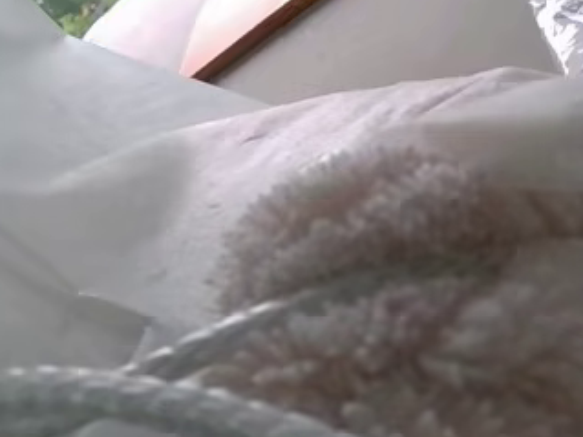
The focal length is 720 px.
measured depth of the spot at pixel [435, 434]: 6.5 centimetres
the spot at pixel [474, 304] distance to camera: 7.0 centimetres
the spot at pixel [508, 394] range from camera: 6.6 centimetres
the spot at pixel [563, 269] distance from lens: 7.0 centimetres
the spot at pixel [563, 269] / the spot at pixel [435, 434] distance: 2.1 centimetres
